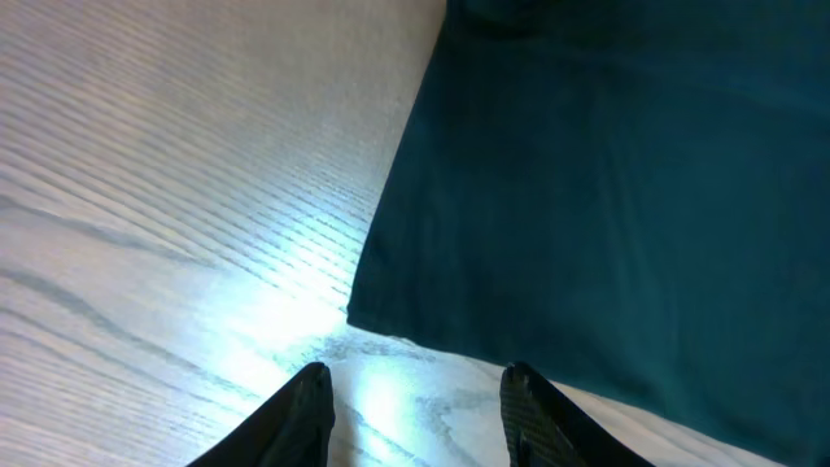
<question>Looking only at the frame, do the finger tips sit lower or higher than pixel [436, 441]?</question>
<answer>The finger tips are higher in the frame.</answer>
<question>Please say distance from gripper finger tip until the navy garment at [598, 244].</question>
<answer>About 7.4 inches straight-line.</answer>
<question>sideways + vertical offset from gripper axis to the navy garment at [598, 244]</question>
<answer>Go 4.2 inches to the right and 1.7 inches down.</answer>
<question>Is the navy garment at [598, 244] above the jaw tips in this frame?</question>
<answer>Yes.</answer>
